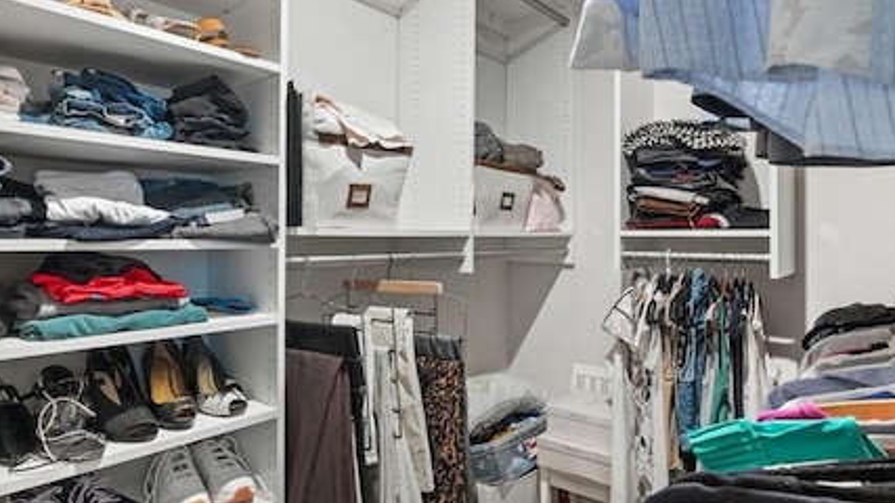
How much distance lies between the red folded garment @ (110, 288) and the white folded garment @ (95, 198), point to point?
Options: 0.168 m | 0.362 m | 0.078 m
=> 0.168 m
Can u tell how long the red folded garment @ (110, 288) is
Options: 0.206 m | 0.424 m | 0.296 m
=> 0.296 m
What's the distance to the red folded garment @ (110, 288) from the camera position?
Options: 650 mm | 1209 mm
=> 1209 mm
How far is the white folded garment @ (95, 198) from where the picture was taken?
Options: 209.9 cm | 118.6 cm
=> 118.6 cm
